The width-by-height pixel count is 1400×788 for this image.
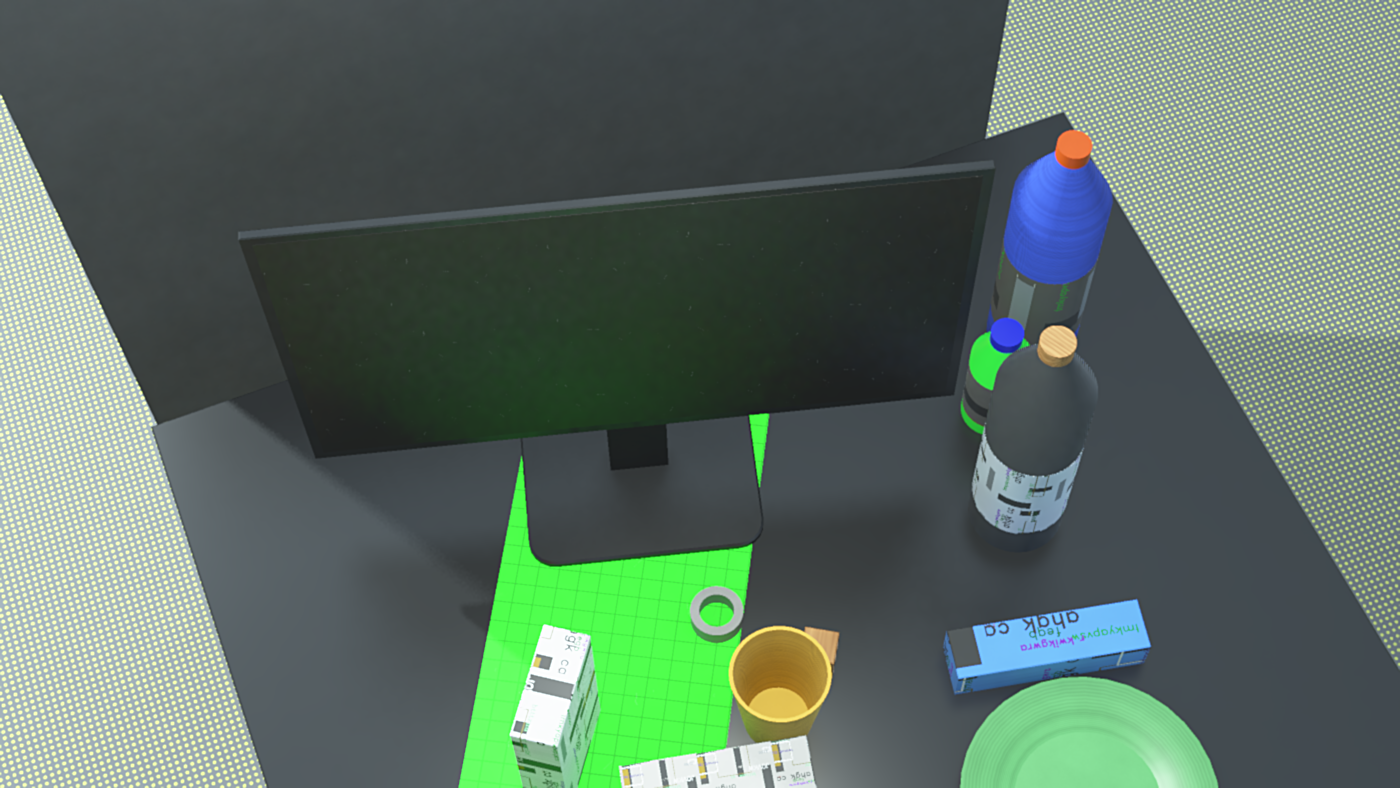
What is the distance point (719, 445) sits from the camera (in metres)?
2.095

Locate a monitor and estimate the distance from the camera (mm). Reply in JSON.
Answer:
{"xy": [627, 337], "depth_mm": 1854}

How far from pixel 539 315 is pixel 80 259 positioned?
562mm

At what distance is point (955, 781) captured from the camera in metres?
1.943

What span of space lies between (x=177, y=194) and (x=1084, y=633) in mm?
940

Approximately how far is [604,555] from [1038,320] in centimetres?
46.2

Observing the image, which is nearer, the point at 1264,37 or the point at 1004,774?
the point at 1004,774

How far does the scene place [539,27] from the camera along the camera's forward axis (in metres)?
2.096

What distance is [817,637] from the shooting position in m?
1.978

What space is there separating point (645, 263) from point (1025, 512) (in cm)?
45.3

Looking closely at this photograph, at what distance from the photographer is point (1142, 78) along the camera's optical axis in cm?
316.3

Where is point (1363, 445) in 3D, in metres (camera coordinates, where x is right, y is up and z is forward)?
(0.863, -0.067, 2.869)

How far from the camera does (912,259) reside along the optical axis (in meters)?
1.795

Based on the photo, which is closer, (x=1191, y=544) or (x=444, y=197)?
(x=1191, y=544)

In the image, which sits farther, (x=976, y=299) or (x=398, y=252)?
(x=976, y=299)

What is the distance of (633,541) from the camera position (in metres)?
2.047

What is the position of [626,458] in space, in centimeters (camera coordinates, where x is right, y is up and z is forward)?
(-6.9, -6.0, 206.5)

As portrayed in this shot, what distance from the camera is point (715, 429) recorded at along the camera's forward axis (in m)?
2.103
